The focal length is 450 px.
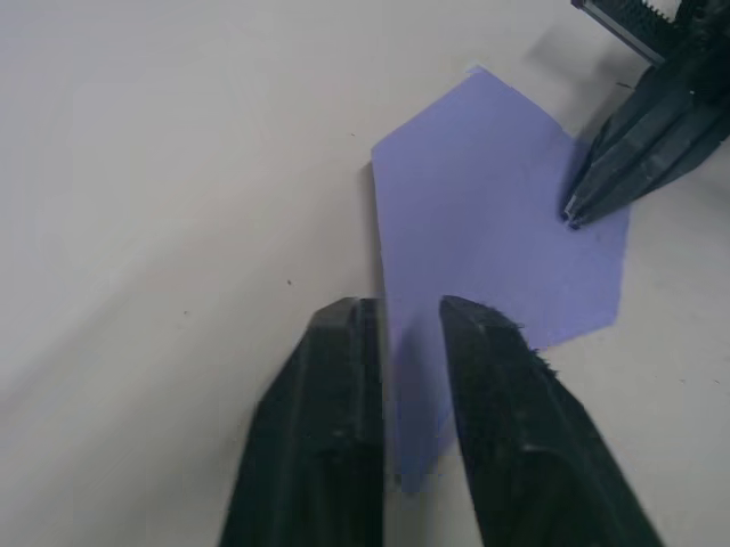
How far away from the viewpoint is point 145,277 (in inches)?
4.93

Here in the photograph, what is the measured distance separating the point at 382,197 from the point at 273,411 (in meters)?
0.085

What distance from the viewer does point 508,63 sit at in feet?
0.590

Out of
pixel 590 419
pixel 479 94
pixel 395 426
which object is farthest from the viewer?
pixel 479 94

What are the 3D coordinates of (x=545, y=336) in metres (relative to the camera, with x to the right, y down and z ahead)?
(0.048, 0.017, 0.121)

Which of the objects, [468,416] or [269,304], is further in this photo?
[269,304]

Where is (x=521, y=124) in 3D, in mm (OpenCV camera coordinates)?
(55, -52, 158)

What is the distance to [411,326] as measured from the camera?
0.113 metres

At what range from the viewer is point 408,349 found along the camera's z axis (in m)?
0.108

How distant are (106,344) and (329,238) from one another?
66 millimetres

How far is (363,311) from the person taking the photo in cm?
8.4

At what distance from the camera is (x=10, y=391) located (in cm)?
10.8

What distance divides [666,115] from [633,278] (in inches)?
2.07

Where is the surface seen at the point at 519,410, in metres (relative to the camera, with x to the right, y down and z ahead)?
(0.021, 0.019, 0.062)

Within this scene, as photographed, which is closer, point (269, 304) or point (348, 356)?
point (348, 356)

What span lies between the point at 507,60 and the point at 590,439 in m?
0.164

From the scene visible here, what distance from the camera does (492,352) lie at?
7.1 centimetres

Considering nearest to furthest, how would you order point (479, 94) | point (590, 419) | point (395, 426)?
point (590, 419), point (395, 426), point (479, 94)

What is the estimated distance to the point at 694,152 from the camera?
0.138 meters

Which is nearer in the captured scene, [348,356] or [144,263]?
[348,356]

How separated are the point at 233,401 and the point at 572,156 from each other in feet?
0.438

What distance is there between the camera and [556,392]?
0.215 feet

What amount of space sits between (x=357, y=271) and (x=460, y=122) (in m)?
0.068
